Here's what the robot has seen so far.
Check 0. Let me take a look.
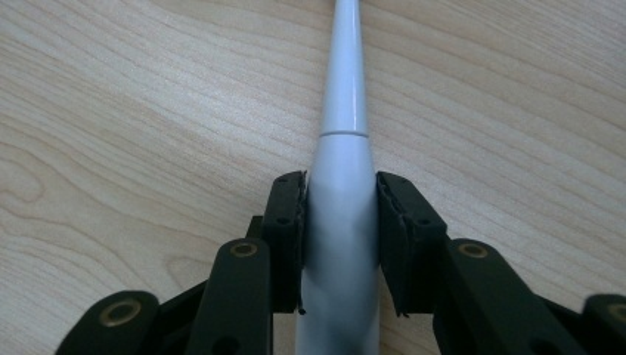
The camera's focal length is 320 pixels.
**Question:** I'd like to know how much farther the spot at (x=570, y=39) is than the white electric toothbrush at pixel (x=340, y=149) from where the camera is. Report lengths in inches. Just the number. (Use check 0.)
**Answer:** 1.2

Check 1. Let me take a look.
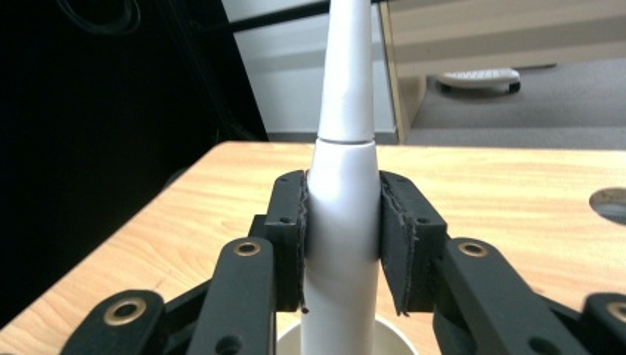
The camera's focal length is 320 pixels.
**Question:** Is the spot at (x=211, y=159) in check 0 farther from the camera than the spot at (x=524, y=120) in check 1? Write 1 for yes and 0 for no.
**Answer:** 0

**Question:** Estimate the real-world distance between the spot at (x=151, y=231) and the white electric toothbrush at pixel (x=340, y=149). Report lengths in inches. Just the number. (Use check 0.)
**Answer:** 3.0

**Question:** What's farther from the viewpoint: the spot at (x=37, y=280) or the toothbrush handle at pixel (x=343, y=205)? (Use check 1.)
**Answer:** spot at (x=37, y=280)

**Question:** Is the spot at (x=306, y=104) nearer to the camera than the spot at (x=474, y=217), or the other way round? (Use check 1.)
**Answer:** spot at (x=474, y=217)

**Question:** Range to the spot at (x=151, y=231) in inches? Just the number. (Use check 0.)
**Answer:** 4.5

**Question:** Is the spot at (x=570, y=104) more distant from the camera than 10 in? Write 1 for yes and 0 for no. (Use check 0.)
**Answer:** 0

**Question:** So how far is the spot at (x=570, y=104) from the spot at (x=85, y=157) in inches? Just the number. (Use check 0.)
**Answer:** 7.0

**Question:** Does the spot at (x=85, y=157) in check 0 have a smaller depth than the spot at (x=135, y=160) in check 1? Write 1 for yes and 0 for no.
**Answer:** 1

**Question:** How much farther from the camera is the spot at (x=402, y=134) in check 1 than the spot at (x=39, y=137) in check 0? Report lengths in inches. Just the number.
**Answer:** 53.4

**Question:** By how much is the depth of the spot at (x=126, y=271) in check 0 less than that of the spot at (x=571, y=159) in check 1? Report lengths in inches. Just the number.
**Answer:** 8.5

